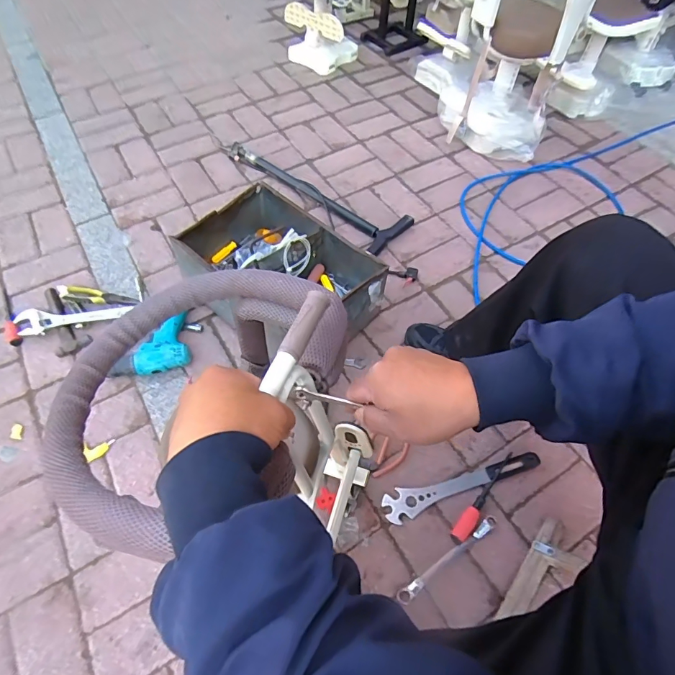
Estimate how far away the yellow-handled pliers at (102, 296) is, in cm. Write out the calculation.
Edges: (55, 289), (139, 302)
Real size across the line of sight ≈ 20.0 cm
Apparent size = sqrt((139 - 55)^2 + (302 - 289)^2) = 85 px
Focal length ≈ 420 px
Distance from the camera = focal length * real size / apparent size = 420 * 20.0 / 85 = 98.8 cm
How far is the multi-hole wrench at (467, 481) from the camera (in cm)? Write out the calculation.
Edges: (385, 517), (534, 453)
Real size across the line of sight ≈ 31.1 cm
Apparent size = sqrt((534 - 385)^2 + (517 - 453)^2) = 162 px
Distance from the camera = focal length * real size / apparent size = 420 * 31.1 / 162 = 80.6 cm
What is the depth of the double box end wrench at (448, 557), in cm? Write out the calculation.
Edges: (399, 601), (493, 518)
Real size across the line of sight ≈ 21.8 cm
Apparent size = sqrt((493 - 399)^2 + (601 - 518)^2) = 125 px
Distance from the camera = focal length * real size / apparent size = 420 * 21.8 / 125 = 73.2 cm
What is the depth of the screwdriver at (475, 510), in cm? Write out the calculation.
Edges: (510, 457), (455, 541)
Real size across the line of sight ≈ 18.7 cm
Apparent size = sqrt((510 - 455)^2 + (541 - 457)^2) = 100 px
Distance from the camera = focal length * real size / apparent size = 420 * 18.7 / 100 = 78.5 cm
